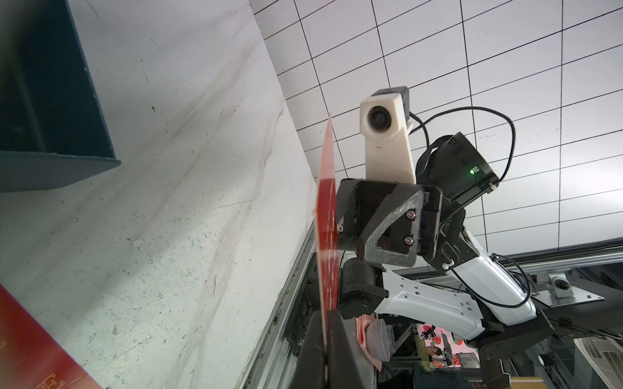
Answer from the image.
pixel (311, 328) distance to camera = 8.2 cm
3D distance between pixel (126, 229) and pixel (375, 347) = 72.1 cm
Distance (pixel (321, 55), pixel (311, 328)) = 59.6 cm
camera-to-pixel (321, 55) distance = 54.5 cm
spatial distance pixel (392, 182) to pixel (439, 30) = 47.6 cm
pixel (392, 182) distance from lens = 20.3 cm
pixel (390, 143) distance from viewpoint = 19.8 cm
